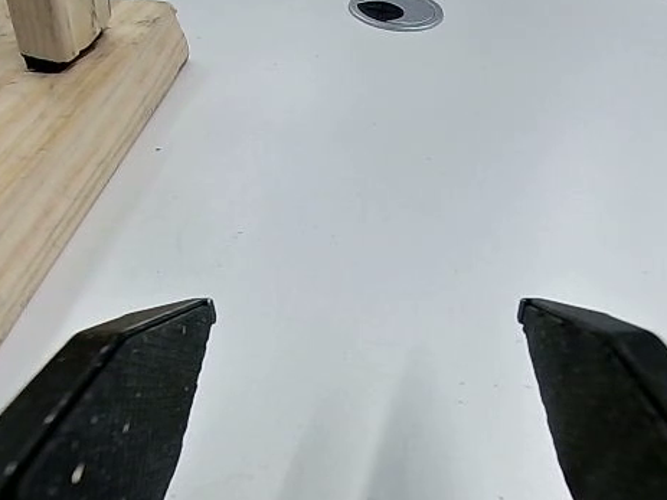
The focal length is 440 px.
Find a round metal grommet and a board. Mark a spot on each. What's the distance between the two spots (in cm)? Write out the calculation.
Round metal grommet: at (386, 9), depth ≈ 27.4 cm
Board: at (19, 149), depth ≈ 13.4 cm
Gap across the image ≈ 17.6 cm
Depth gap = 27.4 − 13.4 = 14.0 cm
Distance = √(gap across the image² + depth gap²) = √(17.6² + 14.0²) = 22.5 cm
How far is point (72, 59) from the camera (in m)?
0.168
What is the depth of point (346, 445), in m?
0.115
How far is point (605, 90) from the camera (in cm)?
23.4
